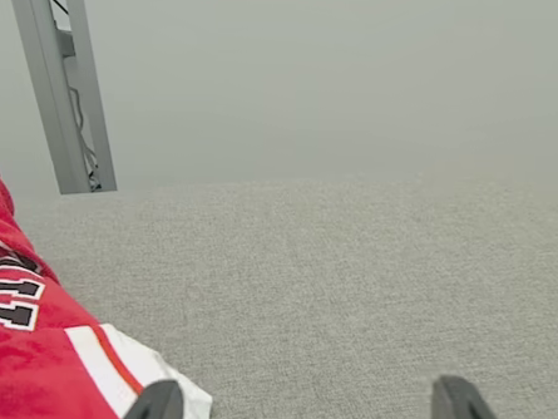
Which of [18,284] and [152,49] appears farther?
[152,49]

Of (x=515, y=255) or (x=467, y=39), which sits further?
(x=467, y=39)

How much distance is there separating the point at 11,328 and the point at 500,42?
69.5 centimetres

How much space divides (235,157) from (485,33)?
32.9 centimetres

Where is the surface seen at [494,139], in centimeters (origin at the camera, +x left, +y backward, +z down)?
(-27.7, -82.0, -8.8)

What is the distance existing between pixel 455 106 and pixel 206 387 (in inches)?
24.89

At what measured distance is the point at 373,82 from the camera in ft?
2.545

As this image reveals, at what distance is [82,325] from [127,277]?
97 millimetres

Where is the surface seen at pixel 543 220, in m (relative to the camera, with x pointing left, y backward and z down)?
(-0.183, -0.430, 0.007)

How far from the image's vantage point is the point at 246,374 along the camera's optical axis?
0.852ft

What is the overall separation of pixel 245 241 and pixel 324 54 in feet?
1.412

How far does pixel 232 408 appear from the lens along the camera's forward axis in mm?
240

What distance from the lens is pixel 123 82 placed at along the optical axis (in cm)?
74.6

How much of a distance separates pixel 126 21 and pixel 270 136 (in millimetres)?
200

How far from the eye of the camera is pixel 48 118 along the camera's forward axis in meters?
0.742

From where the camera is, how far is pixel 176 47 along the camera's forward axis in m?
0.739

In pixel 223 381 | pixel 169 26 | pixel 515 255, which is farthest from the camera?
pixel 169 26

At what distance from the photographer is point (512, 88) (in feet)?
2.613

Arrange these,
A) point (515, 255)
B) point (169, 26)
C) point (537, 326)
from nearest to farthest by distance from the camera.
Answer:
point (537, 326) → point (515, 255) → point (169, 26)

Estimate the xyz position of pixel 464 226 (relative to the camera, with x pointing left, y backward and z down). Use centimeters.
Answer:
(-12.2, -41.1, 1.1)

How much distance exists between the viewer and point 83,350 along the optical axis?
0.677ft

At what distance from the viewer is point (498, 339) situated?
0.942 feet

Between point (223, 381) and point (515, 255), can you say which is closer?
point (223, 381)
